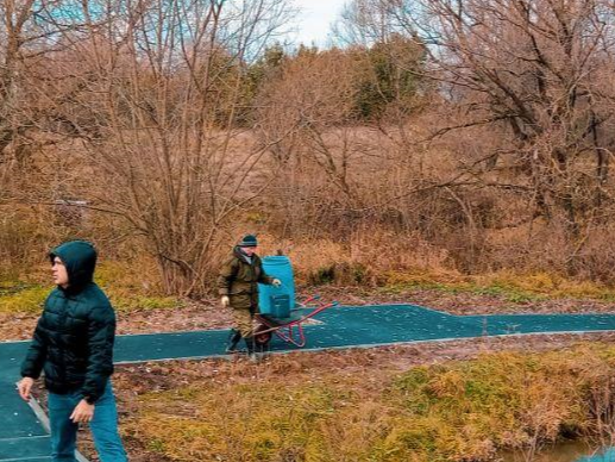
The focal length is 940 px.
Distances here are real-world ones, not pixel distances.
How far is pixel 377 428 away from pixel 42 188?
1200cm

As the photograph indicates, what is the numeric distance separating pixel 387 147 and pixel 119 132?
1053 centimetres

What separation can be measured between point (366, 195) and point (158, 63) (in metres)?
9.60

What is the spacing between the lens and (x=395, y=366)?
13.0 metres

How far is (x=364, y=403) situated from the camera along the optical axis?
36.7 feet

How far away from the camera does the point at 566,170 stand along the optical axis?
76.4 ft

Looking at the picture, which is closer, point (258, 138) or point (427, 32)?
point (258, 138)

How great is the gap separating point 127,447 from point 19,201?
1248cm

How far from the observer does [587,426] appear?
12.5m

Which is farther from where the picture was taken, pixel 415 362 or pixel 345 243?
pixel 345 243

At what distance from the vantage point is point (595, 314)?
60.2 feet

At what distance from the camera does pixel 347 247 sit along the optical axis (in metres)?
23.2

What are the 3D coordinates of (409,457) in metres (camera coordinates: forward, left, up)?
(10.50, -1.13, -2.51)

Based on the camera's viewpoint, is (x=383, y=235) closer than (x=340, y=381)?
No

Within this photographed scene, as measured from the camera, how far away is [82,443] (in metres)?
8.58

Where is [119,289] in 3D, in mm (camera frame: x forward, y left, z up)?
(18481, 3739, -1171)

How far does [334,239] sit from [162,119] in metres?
8.38

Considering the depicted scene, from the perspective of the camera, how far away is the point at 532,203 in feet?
80.0

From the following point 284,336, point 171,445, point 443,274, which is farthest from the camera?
point 443,274

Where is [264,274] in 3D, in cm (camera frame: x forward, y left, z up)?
(1219, 56, -56)

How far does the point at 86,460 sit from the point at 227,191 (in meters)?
10.2

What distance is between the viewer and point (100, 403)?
5760 mm

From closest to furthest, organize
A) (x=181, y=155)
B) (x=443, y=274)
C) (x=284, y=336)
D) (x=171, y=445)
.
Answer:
(x=171, y=445) < (x=284, y=336) < (x=181, y=155) < (x=443, y=274)
